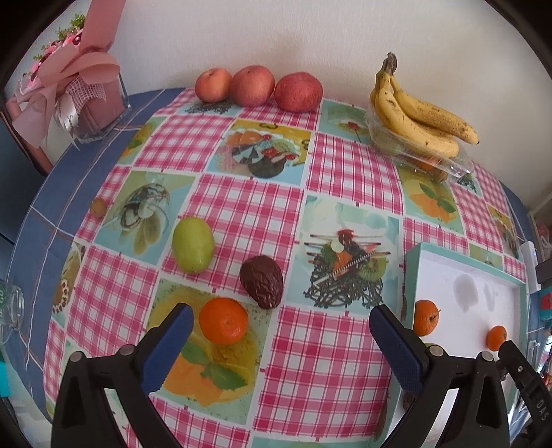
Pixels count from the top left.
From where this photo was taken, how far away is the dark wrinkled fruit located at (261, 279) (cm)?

16.2 centimeters

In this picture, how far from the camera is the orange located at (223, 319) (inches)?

5.7 inches

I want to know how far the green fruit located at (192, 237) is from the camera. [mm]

164 millimeters

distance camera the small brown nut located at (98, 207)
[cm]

19.1 centimeters

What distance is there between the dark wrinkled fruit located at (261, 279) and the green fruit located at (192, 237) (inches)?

2.6 inches

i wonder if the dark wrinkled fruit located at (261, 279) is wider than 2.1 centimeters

yes

